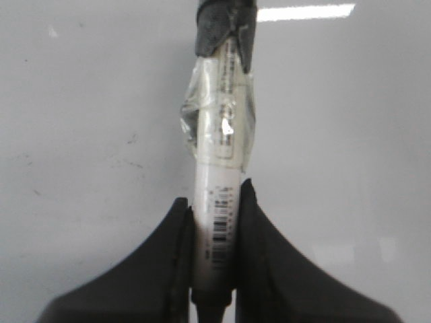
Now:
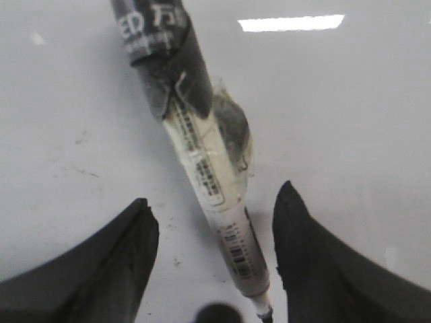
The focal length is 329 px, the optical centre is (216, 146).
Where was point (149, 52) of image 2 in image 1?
moved
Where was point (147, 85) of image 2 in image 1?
moved
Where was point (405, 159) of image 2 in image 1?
[377, 152]
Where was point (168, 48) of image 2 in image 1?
moved
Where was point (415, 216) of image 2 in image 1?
[387, 194]
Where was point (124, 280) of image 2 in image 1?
on the gripper
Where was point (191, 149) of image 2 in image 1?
moved
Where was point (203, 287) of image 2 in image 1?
hidden
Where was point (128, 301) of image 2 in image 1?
on the gripper
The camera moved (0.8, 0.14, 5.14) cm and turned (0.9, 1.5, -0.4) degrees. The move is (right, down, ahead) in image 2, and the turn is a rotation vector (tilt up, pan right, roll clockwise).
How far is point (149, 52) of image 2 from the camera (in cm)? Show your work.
Match in image 1: it moved, so can't triangulate
Estimated depth ≈ 9.0 cm
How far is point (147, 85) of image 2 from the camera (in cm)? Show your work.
Match in image 1: it moved, so can't triangulate
Estimated depth ≈ 9.8 cm
